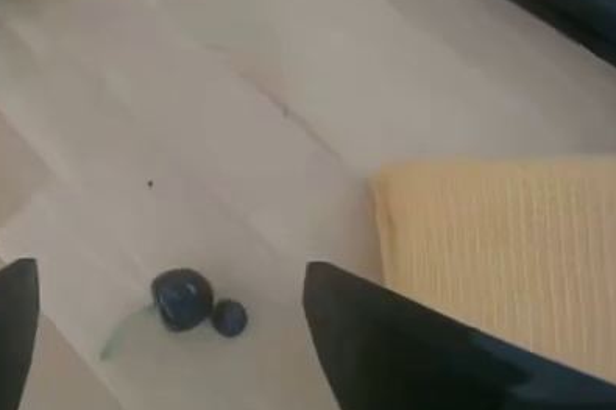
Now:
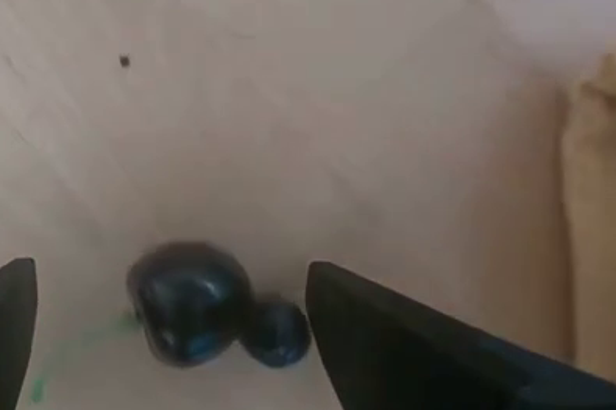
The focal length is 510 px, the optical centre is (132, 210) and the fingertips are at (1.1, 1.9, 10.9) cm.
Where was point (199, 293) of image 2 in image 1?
[184, 290]
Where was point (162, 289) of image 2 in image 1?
[166, 289]
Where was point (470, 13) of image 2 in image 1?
[321, 153]
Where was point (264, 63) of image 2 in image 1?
[217, 181]
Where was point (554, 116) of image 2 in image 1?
[370, 202]
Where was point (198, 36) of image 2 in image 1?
[184, 169]
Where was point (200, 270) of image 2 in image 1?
[185, 279]
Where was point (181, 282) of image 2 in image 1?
[175, 285]
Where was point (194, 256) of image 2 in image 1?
[182, 273]
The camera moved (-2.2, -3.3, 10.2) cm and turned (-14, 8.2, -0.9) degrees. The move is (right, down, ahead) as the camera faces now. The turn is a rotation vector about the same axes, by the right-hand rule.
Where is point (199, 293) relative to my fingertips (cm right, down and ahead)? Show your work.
In image 1: (184, 290)
Lens distortion: small
With the camera's turn undone = (184, 290) rotated by (14, -8.2, 0.9) degrees = (110, 165)
Parallax in y = 165 − 293 = -128 px
Pixels from centre = 165 − 210 = -45 px
Depth = (focal length × move down − pixels from centre × move ahead) / parallax = (510 × (-3.3) − (-45) × 10.2) / (-128) = (-1683 − (-459)) / (-128) = -1224 / (-128) = 9.6 cm
Right of the camera = (x − centre x) × depth / focal length = (199 − 132) × 9.6 / 510 = 1.3 cm
Down from the camera = (y − centre y) × depth / focal length = (293 − 210) × 9.6 / 510 = 1.6 cm
Offset = (right, down, depth) − fingertips = (1.3, 1.6, 9.6) − (1.1, 1.9, 10.9) = (0.2, -0.3, -1.3) cm
Is that point where the fingertips would close? yes
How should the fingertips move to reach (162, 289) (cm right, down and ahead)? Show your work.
In image 1: (166, 289)
Lens distortion: small
With the camera's turn undone = (166, 289) rotated by (14, -8.2, 0.9) degrees = (92, 163)
Parallax in y = 163 − 289 = -126 px
Pixels from centre = 163 − 210 = -47 px
Depth = (focal length × move down − pixels from centre × move ahead) / parallax = (510 × (-3.3) − (-47) × 10.2) / (-126) = (-1683 − (-479.4)) / (-126) = -1203.6 / (-126) = 9.6 cm
Right of the camera = (x − centre x) × depth / focal length = (162 − 132) × 9.6 / 510 = 0.6 cm
Down from the camera = (y − centre y) × depth / focal length = (289 − 210) × 9.6 / 510 = 1.5 cm
Offset = (right, down, depth) − fingertips = (0.6, 1.5, 9.6) − (1.1, 1.9, 10.9) = (-0.5, -0.4, -1.3) cm
Is that point where the fingertips would close? yes
